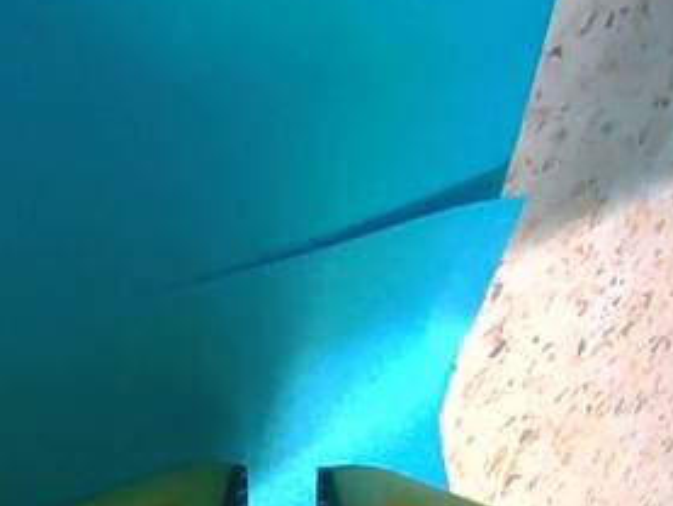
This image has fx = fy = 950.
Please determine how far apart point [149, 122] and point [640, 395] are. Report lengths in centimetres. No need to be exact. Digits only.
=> 14
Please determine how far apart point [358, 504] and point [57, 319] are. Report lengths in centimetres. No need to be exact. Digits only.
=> 3
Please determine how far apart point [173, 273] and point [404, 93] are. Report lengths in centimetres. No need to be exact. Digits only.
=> 3
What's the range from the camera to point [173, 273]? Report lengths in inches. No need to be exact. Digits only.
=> 3
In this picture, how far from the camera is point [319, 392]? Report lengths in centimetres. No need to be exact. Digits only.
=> 10
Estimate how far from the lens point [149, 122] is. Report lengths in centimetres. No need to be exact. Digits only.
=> 6
